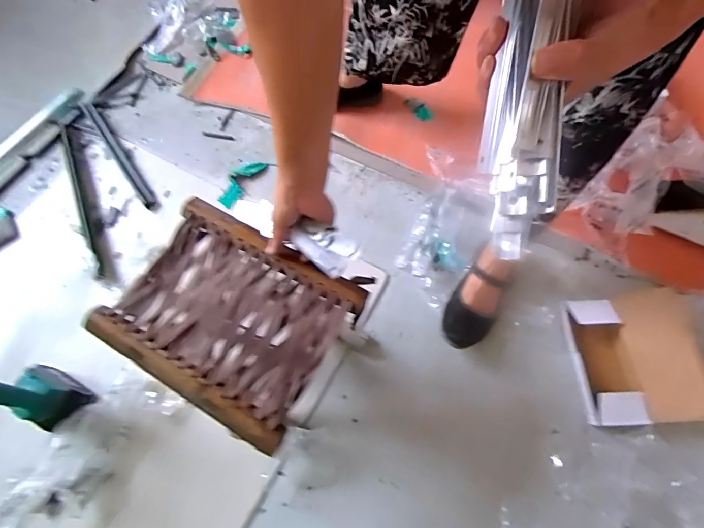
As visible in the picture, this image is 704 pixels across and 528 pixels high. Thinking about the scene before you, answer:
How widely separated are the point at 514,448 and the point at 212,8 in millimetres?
1430

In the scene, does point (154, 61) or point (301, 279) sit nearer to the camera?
point (301, 279)

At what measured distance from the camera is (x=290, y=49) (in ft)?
1.053

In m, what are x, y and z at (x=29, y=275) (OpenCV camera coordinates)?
(-0.791, 0.029, 0.979)

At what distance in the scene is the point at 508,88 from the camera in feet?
0.899

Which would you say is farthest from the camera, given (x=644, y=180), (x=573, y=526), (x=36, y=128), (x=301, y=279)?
(x=36, y=128)

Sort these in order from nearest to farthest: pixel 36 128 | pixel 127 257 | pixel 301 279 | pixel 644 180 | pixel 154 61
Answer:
pixel 301 279
pixel 644 180
pixel 127 257
pixel 36 128
pixel 154 61

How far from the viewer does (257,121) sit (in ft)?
3.435

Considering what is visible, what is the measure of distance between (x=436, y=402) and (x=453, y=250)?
0.299 meters

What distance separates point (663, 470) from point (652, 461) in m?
0.020

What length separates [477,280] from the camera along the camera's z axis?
29.72 inches

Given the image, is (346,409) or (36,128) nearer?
(346,409)

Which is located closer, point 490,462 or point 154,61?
point 490,462

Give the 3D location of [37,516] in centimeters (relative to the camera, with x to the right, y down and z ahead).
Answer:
(-53.4, 42.9, 67.7)

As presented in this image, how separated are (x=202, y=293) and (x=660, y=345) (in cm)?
76.4

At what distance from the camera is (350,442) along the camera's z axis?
0.706 m

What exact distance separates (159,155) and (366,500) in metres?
0.919

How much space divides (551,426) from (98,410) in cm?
79.1

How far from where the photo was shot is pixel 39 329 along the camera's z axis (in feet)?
2.647

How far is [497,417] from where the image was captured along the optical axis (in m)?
0.717

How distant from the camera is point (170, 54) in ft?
3.750

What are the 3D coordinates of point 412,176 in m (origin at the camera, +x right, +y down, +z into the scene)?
(0.144, -0.208, 0.954)

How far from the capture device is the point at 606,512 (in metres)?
0.644
